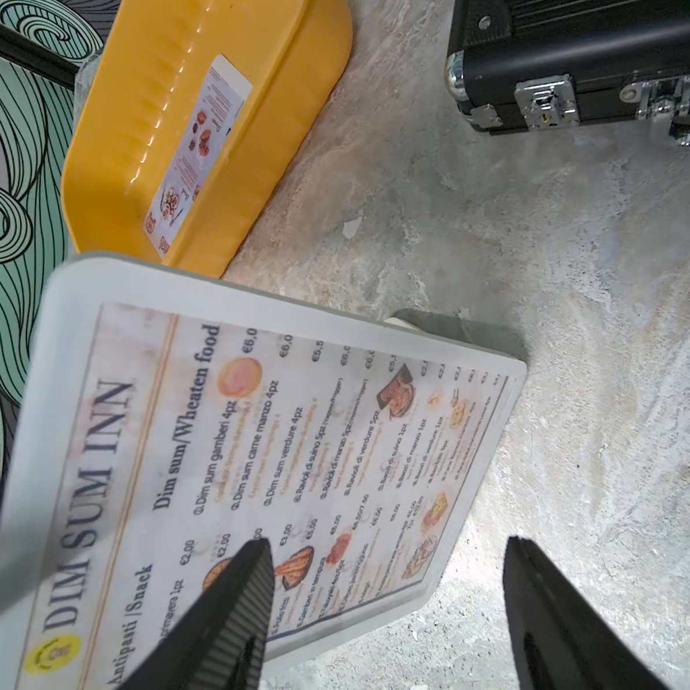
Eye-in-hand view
From the camera's point of view, does the yellow plastic tray seen at 283,41 need to move closer or farther to get to the white DIM SUM INN menu seen at 240,432?
Closer

With the white DIM SUM INN menu seen at 240,432 as the reference, is the yellow plastic tray seen at 283,41 down or up on screen?
Up

Is the white DIM SUM INN menu seen at 240,432 right or left of the gripper's fingertips from this viewpoint?
Left

Is the yellow plastic tray seen at 283,41 horizontally offset to the right of the gripper? Reply YES or NO.
NO

